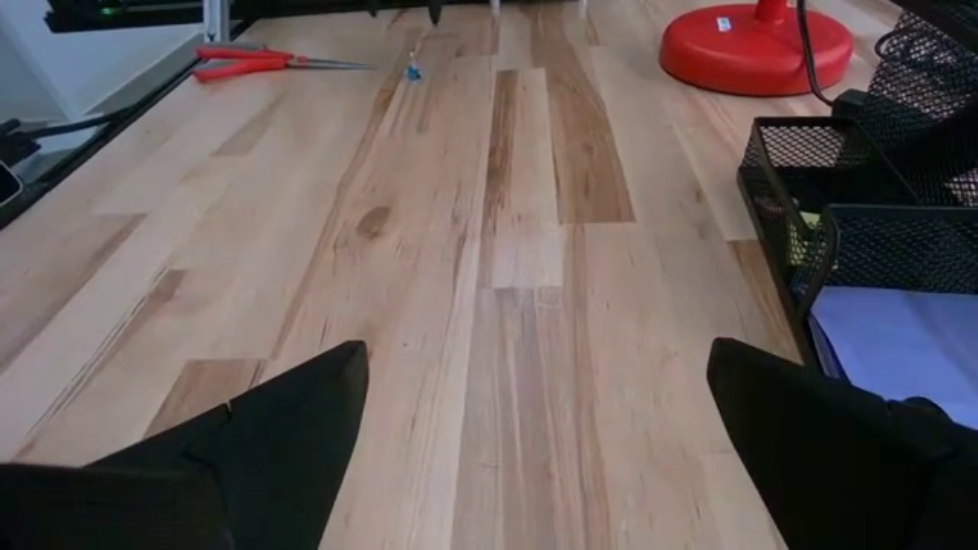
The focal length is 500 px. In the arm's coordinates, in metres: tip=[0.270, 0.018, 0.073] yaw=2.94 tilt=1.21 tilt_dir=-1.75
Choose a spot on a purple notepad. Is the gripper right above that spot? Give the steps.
Purple notepad: pixel (902, 344)
Spot straight below the gripper: (547, 525)
Error right in the image ≈ 0.141 m
Error up in the image ≈ 0.057 m
Image right, in the arm's axes = (cos(yaw), sin(yaw)) = (cos(2.94), sin(2.94)) = (-0.980, 0.200)
Image up, in the arm's axes = (-sin(yaw), cos(yaw)) = (-0.200, -0.980)
Move = error right · image right + error up · image up = 0.141 · (-0.980, 0.200) + 0.057 · (-0.200, -0.980) = (-0.150, -0.028) m
New position = tip + move = (0.270, 0.018) + (-0.150, -0.028) = (0.120, -0.010) m
Length of the move = √((-0.150)² + (-0.028)²) = 0.153 m
Lined up (within 0.02 m)? 0.153 ≥ 0.02, so no
